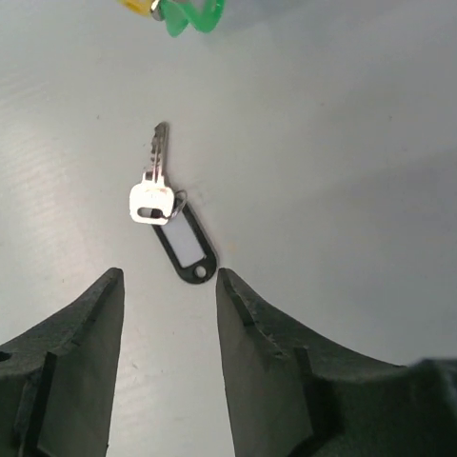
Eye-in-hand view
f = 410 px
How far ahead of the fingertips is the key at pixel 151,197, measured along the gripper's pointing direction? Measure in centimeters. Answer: Approximately 6.7 centimeters.
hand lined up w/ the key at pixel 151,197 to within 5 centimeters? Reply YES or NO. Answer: YES
